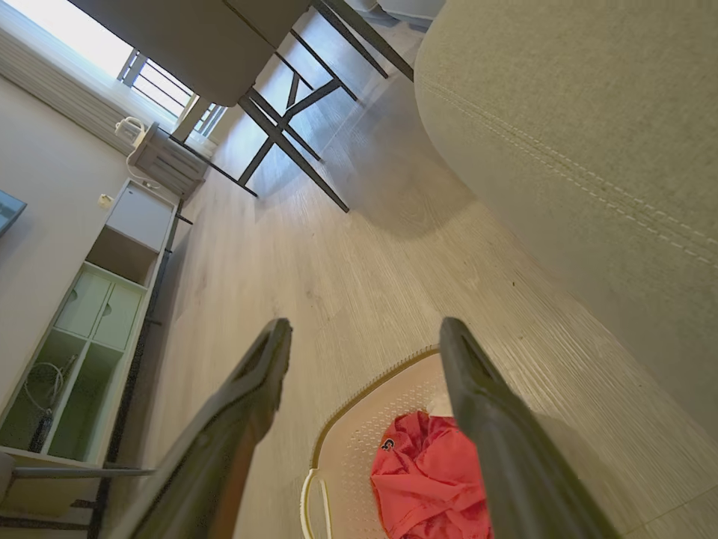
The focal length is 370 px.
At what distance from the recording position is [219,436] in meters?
0.07

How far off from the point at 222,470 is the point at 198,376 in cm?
150.3

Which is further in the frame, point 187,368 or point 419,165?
point 187,368

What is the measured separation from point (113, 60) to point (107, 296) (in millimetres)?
2134

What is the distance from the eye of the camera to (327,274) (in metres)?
1.04

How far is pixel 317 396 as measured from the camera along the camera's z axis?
0.83 m

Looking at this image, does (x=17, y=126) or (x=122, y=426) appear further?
(x=17, y=126)

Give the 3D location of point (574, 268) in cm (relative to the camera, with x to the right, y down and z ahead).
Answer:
(15.6, -0.1, 26.5)

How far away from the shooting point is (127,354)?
1657mm

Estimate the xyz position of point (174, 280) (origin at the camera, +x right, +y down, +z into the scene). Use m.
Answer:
(-1.194, 0.068, 2.397)

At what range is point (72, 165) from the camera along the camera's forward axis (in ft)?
8.57

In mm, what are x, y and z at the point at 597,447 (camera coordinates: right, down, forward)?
(273, 203, 415)

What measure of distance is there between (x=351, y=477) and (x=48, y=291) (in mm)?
2115

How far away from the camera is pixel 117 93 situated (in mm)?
2801

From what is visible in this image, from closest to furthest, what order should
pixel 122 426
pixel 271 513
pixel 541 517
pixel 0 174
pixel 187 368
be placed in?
pixel 541 517 < pixel 271 513 < pixel 187 368 < pixel 122 426 < pixel 0 174

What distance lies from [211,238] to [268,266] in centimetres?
98.7

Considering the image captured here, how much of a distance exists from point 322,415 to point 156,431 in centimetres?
104.9

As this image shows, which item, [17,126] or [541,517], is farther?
[17,126]

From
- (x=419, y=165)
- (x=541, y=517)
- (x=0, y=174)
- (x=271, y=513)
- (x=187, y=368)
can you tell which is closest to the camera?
(x=541, y=517)

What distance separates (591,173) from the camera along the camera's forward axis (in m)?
0.21

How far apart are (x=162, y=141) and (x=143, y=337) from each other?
4.953 feet

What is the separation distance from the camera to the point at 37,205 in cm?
219.3

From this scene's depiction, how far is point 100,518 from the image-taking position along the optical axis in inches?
61.17
